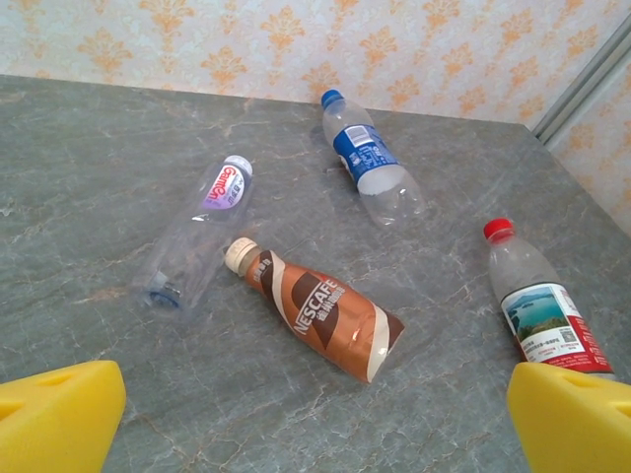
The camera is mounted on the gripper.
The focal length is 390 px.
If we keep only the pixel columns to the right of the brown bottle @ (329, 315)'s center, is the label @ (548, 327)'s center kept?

Yes

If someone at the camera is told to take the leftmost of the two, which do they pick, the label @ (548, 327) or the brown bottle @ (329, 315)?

The brown bottle

